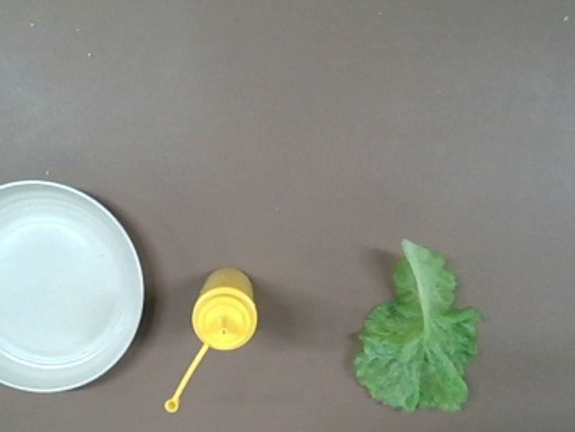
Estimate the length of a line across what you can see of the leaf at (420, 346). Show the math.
Real size ≈ 13.7 cm
Edges: (396, 406), (451, 273)
Size in pixels = √((451 - 396)² + (406 - 273)²) = 144 px
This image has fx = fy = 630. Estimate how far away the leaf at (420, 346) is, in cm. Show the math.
Distance from the camera = focal length · real size / size in pixels = 630 · 13.7 / 144 = 59.9 cm
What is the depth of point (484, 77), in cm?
56.9
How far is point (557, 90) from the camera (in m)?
0.57
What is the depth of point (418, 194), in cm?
58.5
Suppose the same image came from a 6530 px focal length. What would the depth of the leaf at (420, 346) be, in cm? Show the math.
Distance from the camera = focal length · real size / size in pixels = 6530 · 13.7 / 144 = 621.3 cm
